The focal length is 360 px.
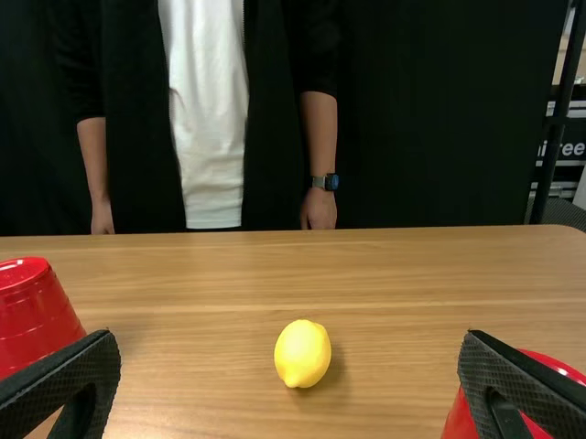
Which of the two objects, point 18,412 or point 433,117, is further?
point 433,117

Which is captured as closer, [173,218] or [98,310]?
[98,310]

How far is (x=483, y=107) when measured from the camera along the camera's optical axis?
2.457 feet

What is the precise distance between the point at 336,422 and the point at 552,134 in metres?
1.018

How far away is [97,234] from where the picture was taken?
731 mm

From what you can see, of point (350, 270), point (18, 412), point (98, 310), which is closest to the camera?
point (18, 412)

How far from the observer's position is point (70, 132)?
789mm

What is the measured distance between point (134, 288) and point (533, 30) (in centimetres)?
87.2

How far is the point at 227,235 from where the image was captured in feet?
2.091

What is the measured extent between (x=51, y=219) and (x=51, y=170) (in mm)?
122

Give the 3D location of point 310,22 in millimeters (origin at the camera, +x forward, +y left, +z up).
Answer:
(621, -42, 351)

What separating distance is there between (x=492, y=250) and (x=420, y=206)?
0.953 feet

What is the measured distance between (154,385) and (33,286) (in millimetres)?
136

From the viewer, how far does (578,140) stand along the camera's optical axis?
2.014m

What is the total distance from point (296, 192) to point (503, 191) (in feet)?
1.630

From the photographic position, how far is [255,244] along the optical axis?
1.967 ft

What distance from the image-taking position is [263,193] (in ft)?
2.248

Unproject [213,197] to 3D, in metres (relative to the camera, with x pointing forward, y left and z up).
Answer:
(0.695, 0.143, 0.047)

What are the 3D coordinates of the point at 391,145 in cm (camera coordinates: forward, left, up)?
(77.7, -22.8, 16.5)

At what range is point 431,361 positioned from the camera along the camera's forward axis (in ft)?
1.116

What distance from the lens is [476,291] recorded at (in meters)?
0.446

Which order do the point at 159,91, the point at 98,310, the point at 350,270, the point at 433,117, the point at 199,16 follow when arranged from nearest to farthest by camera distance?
1. the point at 98,310
2. the point at 350,270
3. the point at 199,16
4. the point at 159,91
5. the point at 433,117

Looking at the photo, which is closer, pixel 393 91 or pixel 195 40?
pixel 195 40
